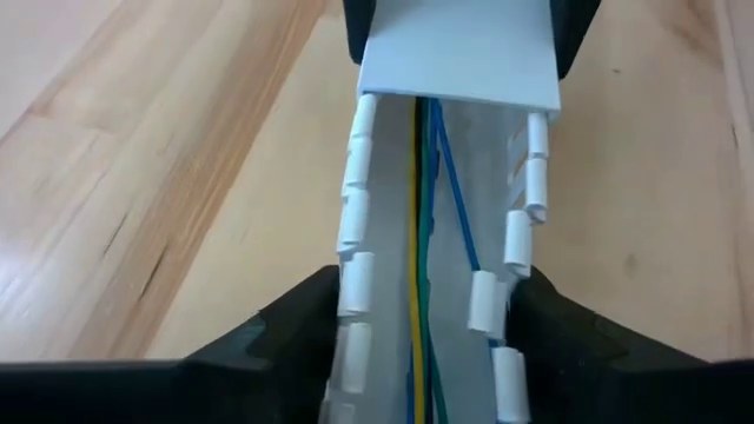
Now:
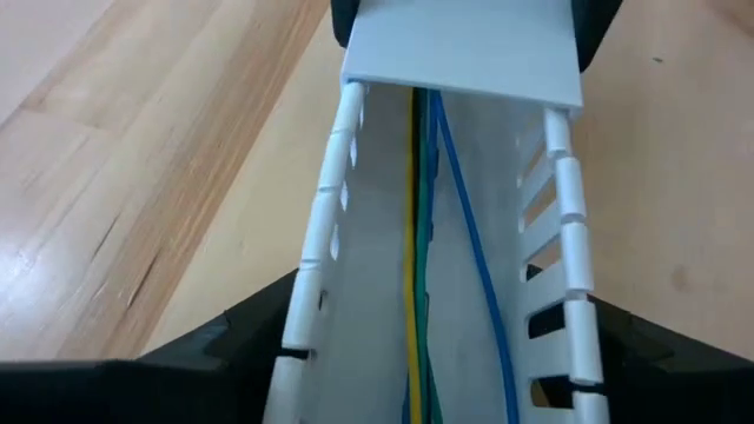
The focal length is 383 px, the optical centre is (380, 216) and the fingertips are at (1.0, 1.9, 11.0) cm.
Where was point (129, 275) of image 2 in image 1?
[140, 267]
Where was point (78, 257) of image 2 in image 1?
[92, 251]
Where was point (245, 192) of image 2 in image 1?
[247, 188]
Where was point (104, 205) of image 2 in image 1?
[113, 203]
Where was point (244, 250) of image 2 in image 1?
[246, 244]
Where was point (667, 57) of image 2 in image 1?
[624, 68]
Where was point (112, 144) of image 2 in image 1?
[118, 145]
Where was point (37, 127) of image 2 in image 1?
[44, 131]
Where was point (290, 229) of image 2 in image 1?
[290, 221]
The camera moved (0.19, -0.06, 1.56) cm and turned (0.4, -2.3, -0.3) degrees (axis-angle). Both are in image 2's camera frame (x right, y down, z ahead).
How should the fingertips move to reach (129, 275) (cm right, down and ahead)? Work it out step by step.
Match in image 1: (140, 267)
Lens distortion: small
Without the rotation = (140, 267) rotated by (-0.4, 2.3, 0.3) degrees = (160, 267)
Disparity in x = 160 - 129 = 31 px
Pixels from centre = 160 - 380 = -220 px
Depth = (focal length · move right - pixels from centre · move ahead) / disparity = (383 · 0.19 - (-220) · 1.56) / 31 = (72.77 - (-343.2)) / 31 = 415.97 / 31 = 13.4 cm
Right of the camera = (x - centre x) · depth / focal length = (129 - 380) · 13.4 / 383 = -8.8 cm
Down from the camera = (y - centre y) · depth / focal length = (275 - 216) · 13.4 / 383 = 2.1 cm
Offset = (right, down, depth) - fingertips = (-8.8, 2.1, 13.4) - (1.0, 1.9, 11.0) = (-9.8, 0.2, 2.4) cm
Between the fingers? no
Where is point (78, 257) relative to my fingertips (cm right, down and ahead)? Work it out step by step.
Match in image 1: (92, 251)
Lens distortion: small
Without the rotation = (92, 251) rotated by (-0.4, 2.3, 0.3) degrees = (115, 251)
Disparity in x = 115 - 78 = 37 px
Pixels from centre = 115 - 380 = -265 px
Depth = (focal length · move right - pixels from centre · move ahead) / disparity = (383 · 0.19 - (-265) · 1.56) / 37 = (72.77 - (-413.4)) / 37 = 486.17 / 37 = 13.1 cm
Right of the camera ≈ -10.5 cm
Down from the camera ≈ 1.4 cm
Offset = (right, down, depth) - fingertips = (-10.5, 1.4, 13.1) - (1.0, 1.9, 11.0) = (-11.5, -0.5, 2.1) cm
Between the fingers? no
